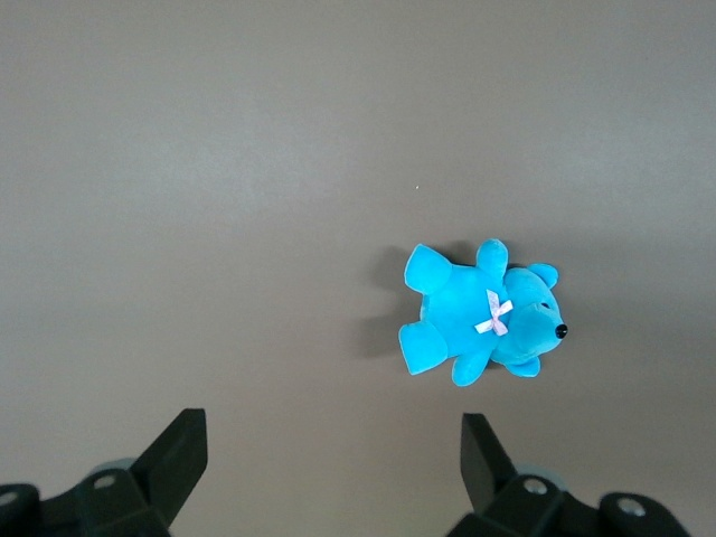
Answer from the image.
Q: Which of these is closer to the viewer: the surface at (311,451) or the surface at (600,99)?
A: the surface at (600,99)
Q: Depth estimate for the teddy, please.
A: 50.4 cm
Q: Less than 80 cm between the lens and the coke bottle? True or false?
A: I can't see the coke bottle here.
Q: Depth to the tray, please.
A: No tray in view, so I can't say.
